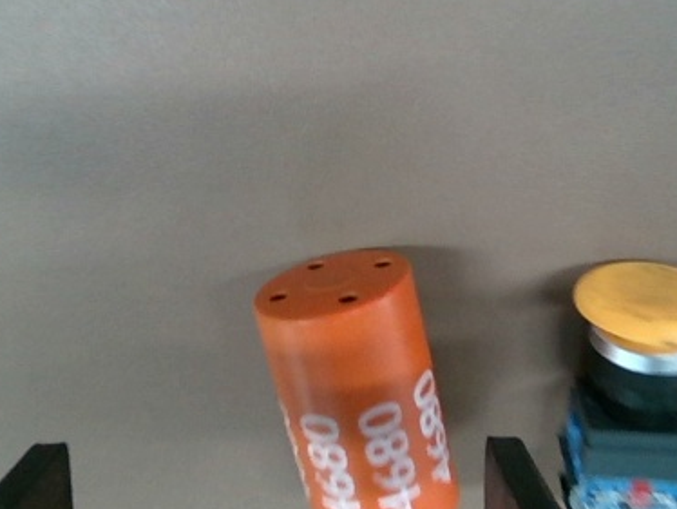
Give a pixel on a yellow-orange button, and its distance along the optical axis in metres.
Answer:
[647, 401], 0.192 metres

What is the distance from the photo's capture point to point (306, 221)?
21.3 centimetres

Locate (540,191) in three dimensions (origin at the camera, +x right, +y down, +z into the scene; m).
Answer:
(0.058, -0.018, 0.200)

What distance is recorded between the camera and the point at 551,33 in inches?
7.22

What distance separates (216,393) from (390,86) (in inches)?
4.64

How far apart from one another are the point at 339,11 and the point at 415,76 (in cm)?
2.8

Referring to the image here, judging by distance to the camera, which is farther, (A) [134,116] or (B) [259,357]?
(B) [259,357]

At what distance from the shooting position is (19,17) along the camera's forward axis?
20.0cm

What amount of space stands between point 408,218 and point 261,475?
107 millimetres

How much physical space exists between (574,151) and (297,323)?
9.0 cm

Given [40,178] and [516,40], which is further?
[40,178]

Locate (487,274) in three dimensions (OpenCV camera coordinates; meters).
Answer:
(0.045, 0.006, 0.212)

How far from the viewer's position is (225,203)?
21.4cm

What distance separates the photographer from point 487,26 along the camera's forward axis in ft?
0.61

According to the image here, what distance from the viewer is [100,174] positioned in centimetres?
21.5

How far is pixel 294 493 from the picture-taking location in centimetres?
25.0

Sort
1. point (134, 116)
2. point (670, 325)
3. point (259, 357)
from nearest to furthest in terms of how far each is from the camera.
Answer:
point (670, 325), point (134, 116), point (259, 357)

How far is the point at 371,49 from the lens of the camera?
0.626 feet
